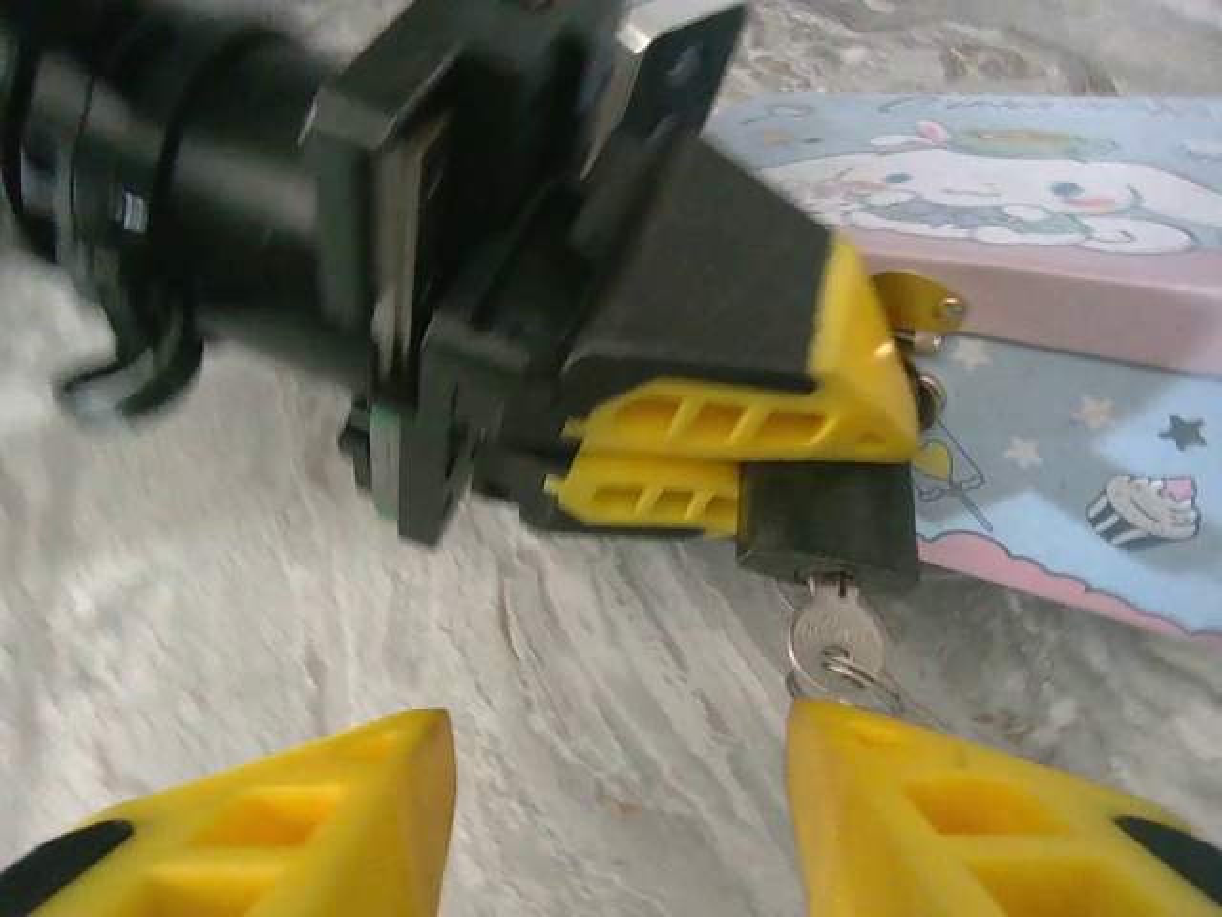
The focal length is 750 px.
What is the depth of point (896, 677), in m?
0.199
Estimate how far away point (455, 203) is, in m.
0.111
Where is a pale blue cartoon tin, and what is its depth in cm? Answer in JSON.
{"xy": [1032, 344], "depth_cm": 13.5}
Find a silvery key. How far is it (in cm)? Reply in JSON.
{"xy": [825, 631], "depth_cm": 12.4}
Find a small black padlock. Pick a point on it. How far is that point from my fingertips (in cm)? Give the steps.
Where the fingertips would meet: pixel (622, 741), depth ~ 9.3 cm
Small black padlock: pixel (825, 520), depth ~ 12.8 cm
Ahead = object depth - fingertip depth = 12.8 - 9.3 = 3.5 cm
Right of the fingertips ~ 3.5 cm
Down from the fingertips ~ -2.5 cm
Total distance = sqrt(ahead**2 + right**2 + down**2) = sqrt(3.5**2 + 3.5**2 + (-2.5)**2) = 5.5 cm
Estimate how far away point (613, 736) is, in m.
0.197
